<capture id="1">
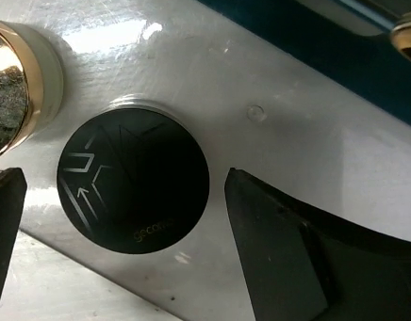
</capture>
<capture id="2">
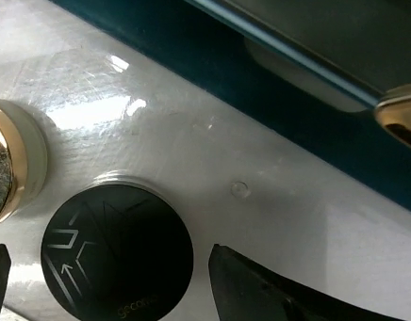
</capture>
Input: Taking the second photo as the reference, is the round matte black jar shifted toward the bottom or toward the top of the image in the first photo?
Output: toward the top
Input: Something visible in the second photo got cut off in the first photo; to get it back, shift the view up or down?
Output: up
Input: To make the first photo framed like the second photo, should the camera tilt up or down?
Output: up
